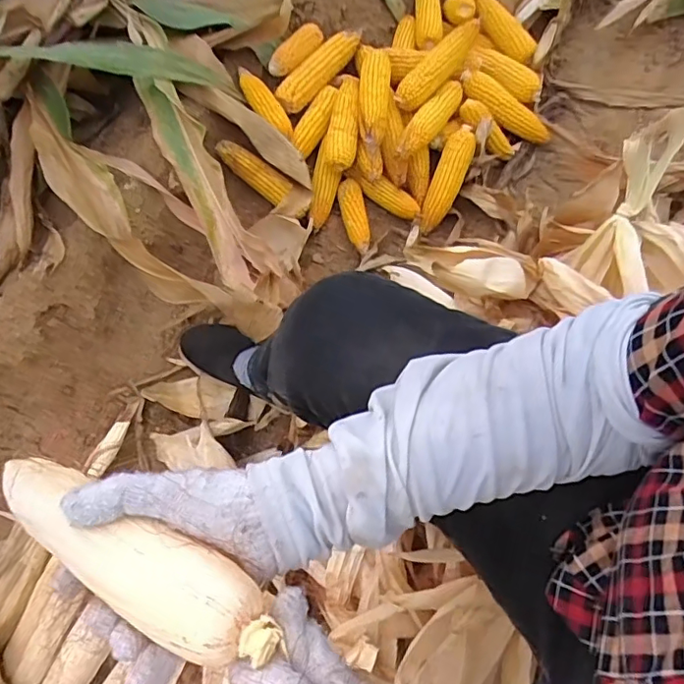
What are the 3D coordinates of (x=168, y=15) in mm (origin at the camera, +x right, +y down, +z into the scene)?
(-300, -565, 948)

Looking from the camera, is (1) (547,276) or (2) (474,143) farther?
(2) (474,143)

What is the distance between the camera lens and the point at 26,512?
349 mm

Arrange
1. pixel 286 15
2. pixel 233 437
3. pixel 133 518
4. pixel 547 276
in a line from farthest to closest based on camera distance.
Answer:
pixel 286 15 > pixel 233 437 > pixel 547 276 > pixel 133 518

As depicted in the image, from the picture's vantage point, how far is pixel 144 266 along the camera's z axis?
2.690ft

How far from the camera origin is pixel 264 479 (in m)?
0.352

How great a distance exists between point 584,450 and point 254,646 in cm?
23.0

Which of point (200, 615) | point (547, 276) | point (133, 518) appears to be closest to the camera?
point (200, 615)

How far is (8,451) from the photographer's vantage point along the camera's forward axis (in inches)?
32.21

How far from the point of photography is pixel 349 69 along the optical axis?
108.5 centimetres

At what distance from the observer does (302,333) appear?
1.392 ft

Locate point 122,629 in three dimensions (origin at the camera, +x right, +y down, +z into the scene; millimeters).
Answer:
(-126, 165, 316)

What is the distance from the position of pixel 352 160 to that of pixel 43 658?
2.966 feet

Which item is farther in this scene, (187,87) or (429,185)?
(429,185)

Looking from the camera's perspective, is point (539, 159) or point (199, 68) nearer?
point (199, 68)

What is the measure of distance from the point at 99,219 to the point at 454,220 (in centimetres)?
62.2

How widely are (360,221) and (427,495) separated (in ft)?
2.314

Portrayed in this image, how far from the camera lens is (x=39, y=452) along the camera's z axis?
838 millimetres

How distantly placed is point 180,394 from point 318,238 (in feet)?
1.218

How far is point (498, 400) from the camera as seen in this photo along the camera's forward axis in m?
0.349

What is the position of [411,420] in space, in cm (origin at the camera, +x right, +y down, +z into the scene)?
(4.5, 5.1, 35.7)

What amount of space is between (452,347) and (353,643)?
0.446m

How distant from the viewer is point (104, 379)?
88.8 centimetres
